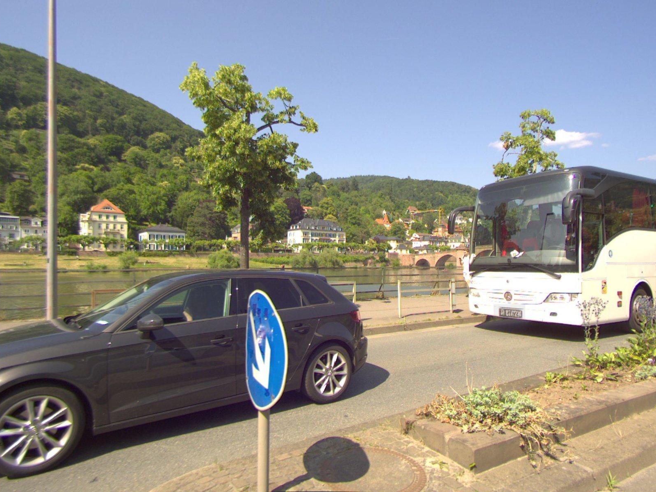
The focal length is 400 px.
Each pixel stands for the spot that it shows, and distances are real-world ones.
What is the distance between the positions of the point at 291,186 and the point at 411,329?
4.62 meters

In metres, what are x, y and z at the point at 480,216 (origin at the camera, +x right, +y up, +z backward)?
(3.72, 0.70, -10.01)

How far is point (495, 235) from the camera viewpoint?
33.7 ft

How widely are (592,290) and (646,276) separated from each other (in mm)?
2359

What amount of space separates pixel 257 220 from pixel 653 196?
10469 mm

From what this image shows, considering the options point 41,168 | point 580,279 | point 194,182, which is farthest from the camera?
point 194,182

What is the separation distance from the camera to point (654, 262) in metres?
9.33

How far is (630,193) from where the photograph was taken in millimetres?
9211

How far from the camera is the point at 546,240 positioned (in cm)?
975

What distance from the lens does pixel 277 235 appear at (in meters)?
11.3

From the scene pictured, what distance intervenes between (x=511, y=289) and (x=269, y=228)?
20.4 ft

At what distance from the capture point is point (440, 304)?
12.6 m

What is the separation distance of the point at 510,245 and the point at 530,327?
1974mm

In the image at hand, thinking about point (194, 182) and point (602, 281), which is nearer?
point (602, 281)

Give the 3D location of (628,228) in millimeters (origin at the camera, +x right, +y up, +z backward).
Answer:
(6409, 345, -8789)

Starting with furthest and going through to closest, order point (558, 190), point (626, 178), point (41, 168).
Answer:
point (626, 178), point (558, 190), point (41, 168)

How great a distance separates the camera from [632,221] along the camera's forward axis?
30.1 feet

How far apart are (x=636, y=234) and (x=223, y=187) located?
9.29 meters

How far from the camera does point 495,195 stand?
949cm

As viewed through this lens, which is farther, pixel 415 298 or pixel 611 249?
pixel 415 298

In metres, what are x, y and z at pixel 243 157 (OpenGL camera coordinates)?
(-2.05, 2.06, -9.69)

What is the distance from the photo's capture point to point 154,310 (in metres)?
3.48

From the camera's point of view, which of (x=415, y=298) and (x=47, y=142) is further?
(x=415, y=298)
